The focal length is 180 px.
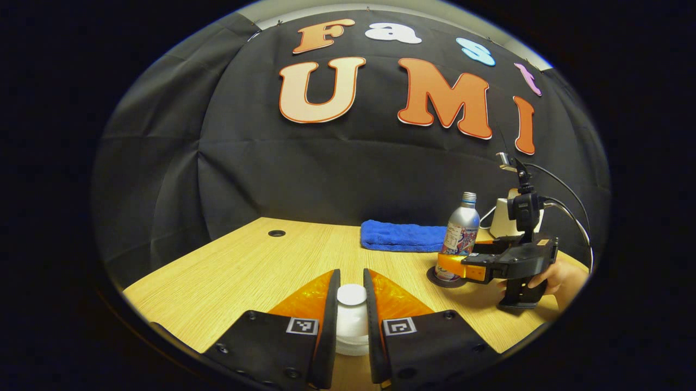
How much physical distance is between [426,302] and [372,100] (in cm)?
62.4

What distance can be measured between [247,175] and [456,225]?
674 mm

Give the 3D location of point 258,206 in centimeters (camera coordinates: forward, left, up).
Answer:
(62.9, 36.2, -3.7)

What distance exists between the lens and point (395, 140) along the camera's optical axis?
1.682 feet

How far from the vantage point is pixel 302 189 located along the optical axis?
604 millimetres

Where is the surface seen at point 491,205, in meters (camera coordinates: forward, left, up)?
(0.521, -0.574, -0.032)

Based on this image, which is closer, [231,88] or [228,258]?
[228,258]

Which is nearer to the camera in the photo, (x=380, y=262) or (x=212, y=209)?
(x=380, y=262)

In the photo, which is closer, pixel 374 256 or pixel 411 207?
pixel 374 256

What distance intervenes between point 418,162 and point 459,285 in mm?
429

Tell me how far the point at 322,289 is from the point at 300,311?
3.2cm

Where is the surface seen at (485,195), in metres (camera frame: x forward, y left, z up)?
(0.511, -0.523, 0.014)

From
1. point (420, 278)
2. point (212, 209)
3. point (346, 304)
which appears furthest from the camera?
point (212, 209)

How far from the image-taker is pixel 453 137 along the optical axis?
1.560 feet

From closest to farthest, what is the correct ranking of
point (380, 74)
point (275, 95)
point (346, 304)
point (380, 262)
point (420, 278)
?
1. point (346, 304)
2. point (420, 278)
3. point (380, 262)
4. point (380, 74)
5. point (275, 95)

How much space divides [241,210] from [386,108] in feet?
2.27

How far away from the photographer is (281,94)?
0.49 meters

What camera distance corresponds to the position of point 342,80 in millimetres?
466

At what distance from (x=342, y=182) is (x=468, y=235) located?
430 mm

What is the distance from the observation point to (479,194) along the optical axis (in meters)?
0.52

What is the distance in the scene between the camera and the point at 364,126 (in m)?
0.51

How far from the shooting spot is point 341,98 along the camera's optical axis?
19.25 inches

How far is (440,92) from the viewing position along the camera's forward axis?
423 millimetres
